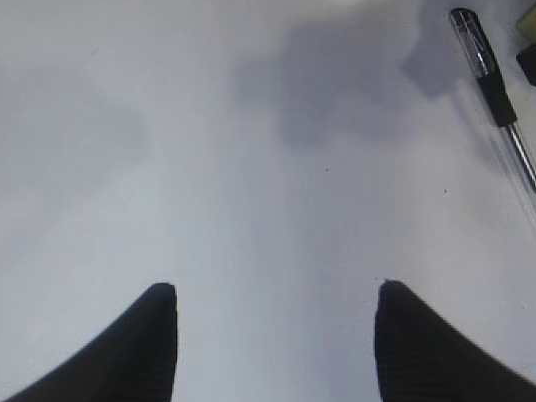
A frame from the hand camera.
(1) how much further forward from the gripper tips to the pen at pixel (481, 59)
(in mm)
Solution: 171 mm
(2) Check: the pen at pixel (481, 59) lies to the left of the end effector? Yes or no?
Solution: No
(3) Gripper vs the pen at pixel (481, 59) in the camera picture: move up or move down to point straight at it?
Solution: Up
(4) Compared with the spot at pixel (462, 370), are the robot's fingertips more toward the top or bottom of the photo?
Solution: Top
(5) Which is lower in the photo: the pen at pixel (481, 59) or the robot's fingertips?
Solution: The robot's fingertips
